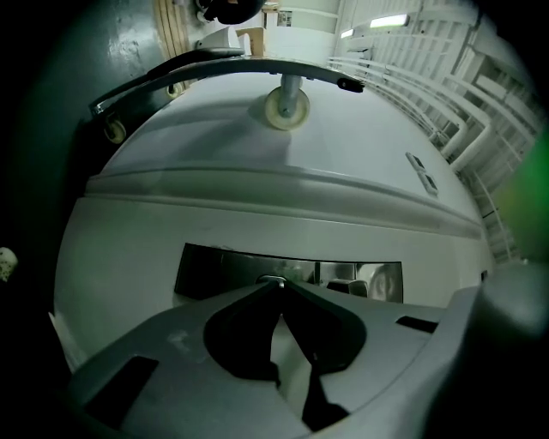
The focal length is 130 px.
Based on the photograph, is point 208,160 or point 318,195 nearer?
point 318,195

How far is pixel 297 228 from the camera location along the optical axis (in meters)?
0.177

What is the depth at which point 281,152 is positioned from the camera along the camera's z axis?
0.968ft

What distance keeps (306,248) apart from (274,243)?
42 mm

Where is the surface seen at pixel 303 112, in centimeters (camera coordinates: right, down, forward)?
(7.0, -28.4, 28.5)

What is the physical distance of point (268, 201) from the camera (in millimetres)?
212

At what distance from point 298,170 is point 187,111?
0.648m

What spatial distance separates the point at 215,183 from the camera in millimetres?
222

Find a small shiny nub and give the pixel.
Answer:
(281, 283)

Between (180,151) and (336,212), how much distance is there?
416mm

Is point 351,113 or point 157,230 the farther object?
point 351,113

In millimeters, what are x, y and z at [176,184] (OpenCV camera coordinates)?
(-207, -71, 222)

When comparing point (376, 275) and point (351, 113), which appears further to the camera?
point (351, 113)

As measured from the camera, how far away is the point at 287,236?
0.171 meters

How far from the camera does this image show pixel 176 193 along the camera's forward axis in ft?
0.713

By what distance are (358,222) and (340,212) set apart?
3.6 cm

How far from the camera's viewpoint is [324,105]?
48.2 centimetres

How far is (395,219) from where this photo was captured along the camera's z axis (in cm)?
19.8
